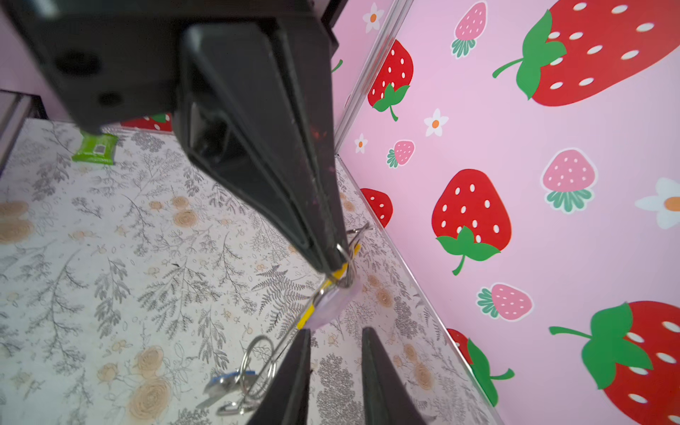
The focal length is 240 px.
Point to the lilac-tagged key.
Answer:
(331, 305)

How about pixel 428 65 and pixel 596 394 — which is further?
pixel 428 65

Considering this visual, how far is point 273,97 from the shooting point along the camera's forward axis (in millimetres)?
73

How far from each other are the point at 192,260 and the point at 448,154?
57.8cm

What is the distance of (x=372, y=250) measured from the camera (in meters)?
0.617

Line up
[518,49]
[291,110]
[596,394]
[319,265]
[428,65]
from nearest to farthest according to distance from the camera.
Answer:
[291,110], [319,265], [596,394], [518,49], [428,65]

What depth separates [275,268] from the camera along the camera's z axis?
46.3 cm

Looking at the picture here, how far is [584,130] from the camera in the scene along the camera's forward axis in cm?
38.8

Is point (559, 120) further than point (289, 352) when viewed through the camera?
Yes

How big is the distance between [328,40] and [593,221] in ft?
1.700

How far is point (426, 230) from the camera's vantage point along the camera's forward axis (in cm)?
61.7

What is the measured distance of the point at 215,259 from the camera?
1.395ft

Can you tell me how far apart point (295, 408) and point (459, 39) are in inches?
27.46

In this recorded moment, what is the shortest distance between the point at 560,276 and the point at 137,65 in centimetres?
58.5

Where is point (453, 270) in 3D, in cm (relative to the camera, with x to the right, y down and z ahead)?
(27.6, 14.0, 56.3)

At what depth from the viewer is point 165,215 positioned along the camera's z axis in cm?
43.8

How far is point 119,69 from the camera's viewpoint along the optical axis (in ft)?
0.204

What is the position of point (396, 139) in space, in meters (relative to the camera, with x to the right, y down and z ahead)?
(0.174, -0.184, 0.691)
